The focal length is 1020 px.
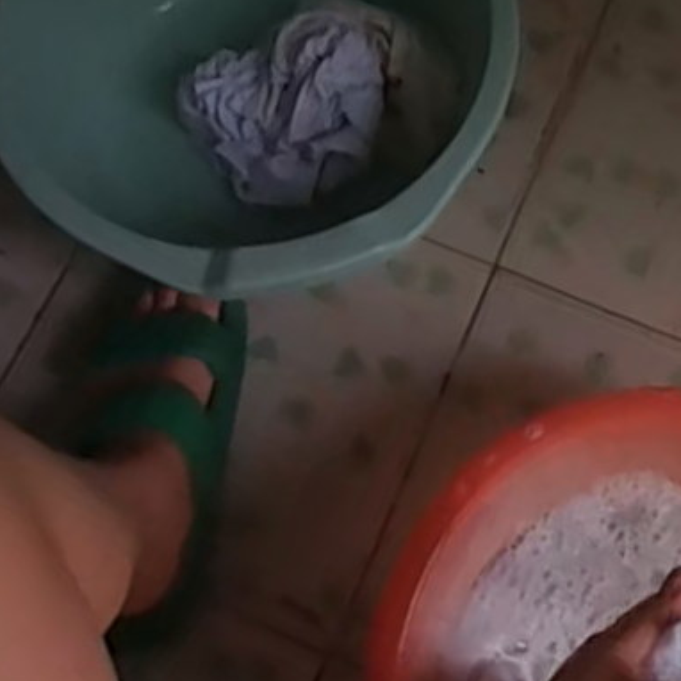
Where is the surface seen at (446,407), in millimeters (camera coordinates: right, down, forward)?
(78, 49, 758)

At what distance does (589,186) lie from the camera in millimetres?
793

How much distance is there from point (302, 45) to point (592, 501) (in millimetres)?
388

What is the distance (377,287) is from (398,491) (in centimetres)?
15.1

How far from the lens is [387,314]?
772 millimetres

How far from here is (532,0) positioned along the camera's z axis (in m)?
0.84

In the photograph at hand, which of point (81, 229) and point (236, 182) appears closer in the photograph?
point (81, 229)

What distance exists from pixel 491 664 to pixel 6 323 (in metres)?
0.44

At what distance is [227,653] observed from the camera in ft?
2.36

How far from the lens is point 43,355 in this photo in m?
0.80

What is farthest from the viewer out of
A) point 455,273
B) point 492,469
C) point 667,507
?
point 455,273

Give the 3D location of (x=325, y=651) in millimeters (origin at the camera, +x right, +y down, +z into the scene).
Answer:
(-9, 210, 720)

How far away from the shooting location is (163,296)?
755 millimetres

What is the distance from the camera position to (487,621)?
0.67 metres

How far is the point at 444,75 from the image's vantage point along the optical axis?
77.3 cm

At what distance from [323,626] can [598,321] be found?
295 mm

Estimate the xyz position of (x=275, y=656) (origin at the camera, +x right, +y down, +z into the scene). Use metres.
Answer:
(-0.043, 0.212, 0.719)

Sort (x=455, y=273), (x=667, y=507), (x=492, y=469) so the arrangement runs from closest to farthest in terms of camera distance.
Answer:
1. (x=492, y=469)
2. (x=667, y=507)
3. (x=455, y=273)

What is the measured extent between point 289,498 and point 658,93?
1.426ft

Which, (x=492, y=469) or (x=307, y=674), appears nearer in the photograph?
(x=492, y=469)

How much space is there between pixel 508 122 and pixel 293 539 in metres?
0.36

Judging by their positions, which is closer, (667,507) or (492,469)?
(492,469)

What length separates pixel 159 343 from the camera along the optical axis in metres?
0.75
